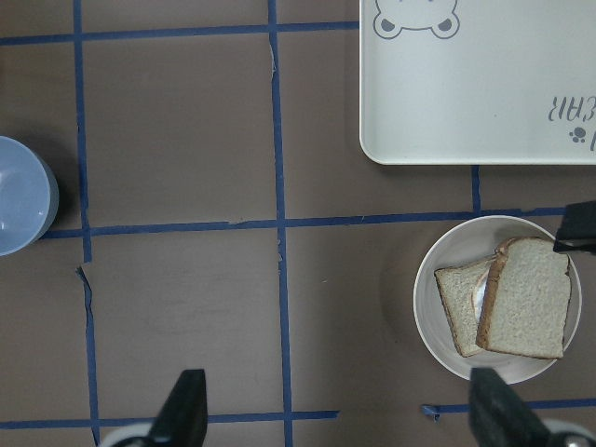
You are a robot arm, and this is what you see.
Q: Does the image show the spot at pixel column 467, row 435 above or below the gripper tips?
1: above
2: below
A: 2
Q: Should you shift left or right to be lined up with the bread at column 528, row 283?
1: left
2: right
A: 2
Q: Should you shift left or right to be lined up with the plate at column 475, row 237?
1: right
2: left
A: 1
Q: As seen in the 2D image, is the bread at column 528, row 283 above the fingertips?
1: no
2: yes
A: 2
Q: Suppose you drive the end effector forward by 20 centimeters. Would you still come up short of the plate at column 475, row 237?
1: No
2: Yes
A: 2
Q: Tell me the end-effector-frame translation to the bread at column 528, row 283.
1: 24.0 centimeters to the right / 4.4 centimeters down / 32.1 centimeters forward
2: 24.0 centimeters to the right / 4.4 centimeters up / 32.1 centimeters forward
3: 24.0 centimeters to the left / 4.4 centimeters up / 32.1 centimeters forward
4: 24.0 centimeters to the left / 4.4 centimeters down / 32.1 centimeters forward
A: 1
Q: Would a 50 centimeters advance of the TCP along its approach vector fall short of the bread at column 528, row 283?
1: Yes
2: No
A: 2
